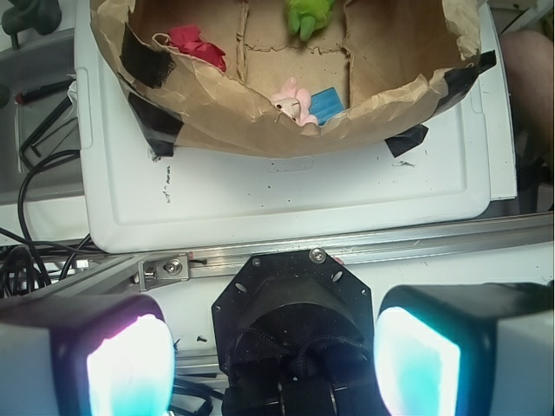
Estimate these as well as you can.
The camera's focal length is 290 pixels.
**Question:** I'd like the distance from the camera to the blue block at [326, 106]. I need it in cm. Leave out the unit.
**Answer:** 27.3

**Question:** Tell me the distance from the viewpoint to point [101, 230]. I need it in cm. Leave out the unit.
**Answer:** 27.1

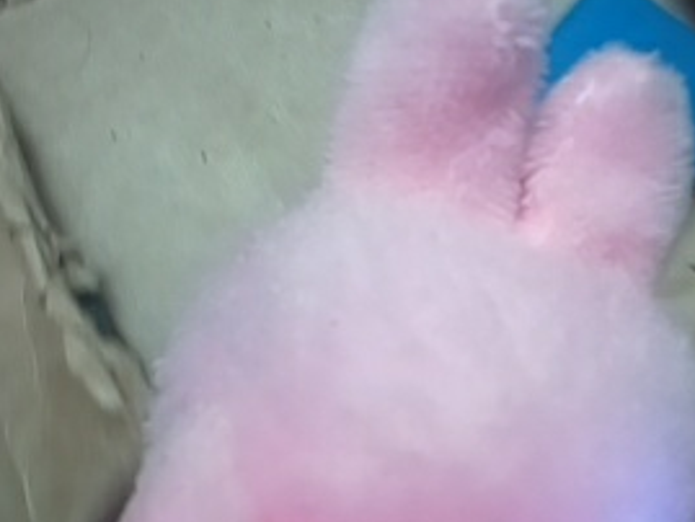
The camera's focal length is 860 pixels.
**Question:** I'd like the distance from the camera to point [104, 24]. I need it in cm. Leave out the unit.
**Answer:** 13.7

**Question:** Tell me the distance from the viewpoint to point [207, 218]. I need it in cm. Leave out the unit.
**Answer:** 13.0

